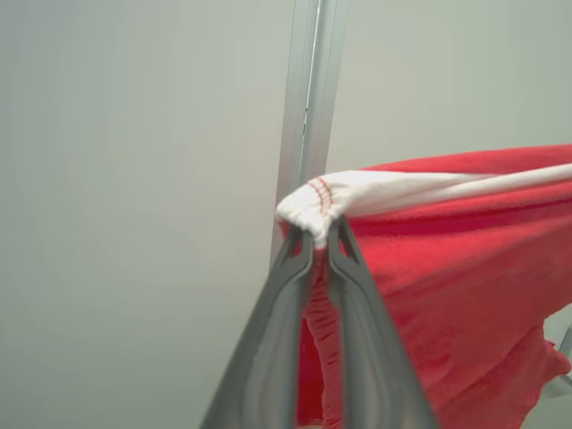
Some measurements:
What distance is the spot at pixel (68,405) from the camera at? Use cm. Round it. Around 42 cm.
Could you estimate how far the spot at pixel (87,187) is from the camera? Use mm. I'd estimate 347 mm.
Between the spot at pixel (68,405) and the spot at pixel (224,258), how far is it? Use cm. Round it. Around 30 cm, point to point.
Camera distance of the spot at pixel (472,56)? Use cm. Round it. 44 cm or so.
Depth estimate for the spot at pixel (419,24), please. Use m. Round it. Around 0.40 m.
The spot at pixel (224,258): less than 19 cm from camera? No.
